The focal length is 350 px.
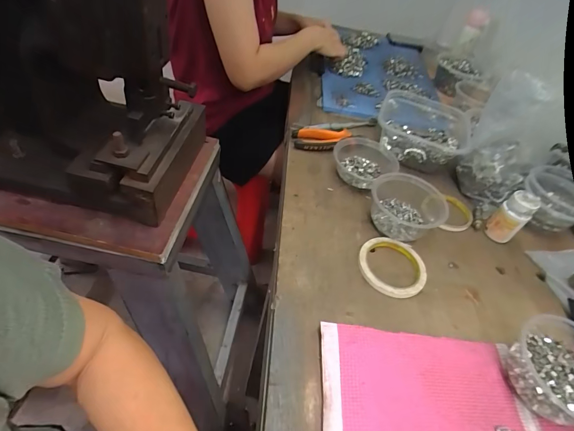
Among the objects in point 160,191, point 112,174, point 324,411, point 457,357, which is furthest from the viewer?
point 160,191

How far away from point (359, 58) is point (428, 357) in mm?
804

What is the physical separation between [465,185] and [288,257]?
1.236 ft

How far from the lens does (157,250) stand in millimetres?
504

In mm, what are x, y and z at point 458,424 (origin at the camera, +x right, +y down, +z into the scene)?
(180, 220, 367)

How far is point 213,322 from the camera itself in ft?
3.798

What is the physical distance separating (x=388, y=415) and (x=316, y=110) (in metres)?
0.593

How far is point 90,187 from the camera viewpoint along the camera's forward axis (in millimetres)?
498

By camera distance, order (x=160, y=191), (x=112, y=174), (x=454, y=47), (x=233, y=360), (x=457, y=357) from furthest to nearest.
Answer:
(x=454, y=47), (x=233, y=360), (x=160, y=191), (x=112, y=174), (x=457, y=357)

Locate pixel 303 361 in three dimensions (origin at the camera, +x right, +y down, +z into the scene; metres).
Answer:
(0.018, 0.164, 0.393)

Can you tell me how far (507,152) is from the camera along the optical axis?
0.611 metres

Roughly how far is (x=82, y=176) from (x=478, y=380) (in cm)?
56.8

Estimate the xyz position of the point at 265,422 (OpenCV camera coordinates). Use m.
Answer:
(-0.022, 0.208, 0.351)

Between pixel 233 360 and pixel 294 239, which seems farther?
pixel 233 360

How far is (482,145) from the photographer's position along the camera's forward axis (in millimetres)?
621

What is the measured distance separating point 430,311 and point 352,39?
0.839 metres

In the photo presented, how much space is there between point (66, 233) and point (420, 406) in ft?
1.663

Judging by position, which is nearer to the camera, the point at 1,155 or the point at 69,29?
the point at 69,29

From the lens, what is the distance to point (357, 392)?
14.77 inches

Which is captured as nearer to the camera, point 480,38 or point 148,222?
point 148,222

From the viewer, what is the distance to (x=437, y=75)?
946 mm

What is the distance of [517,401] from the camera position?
395 millimetres

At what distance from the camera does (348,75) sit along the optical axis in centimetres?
88.7
